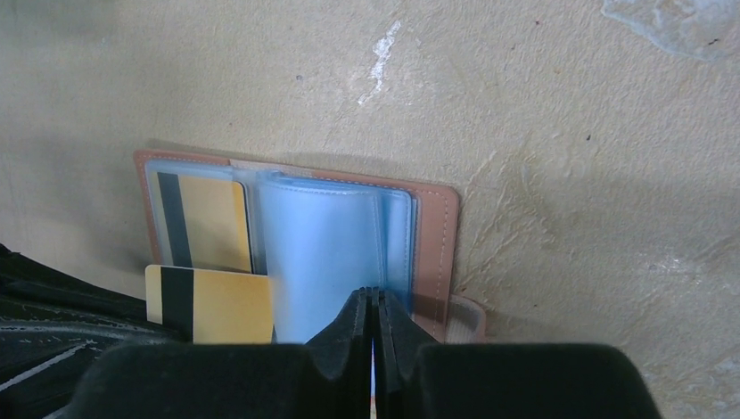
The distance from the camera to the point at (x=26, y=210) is 27.4 cm.
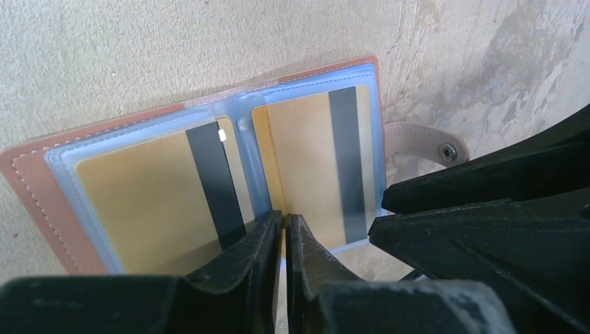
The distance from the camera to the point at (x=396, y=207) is 16.4 cm.
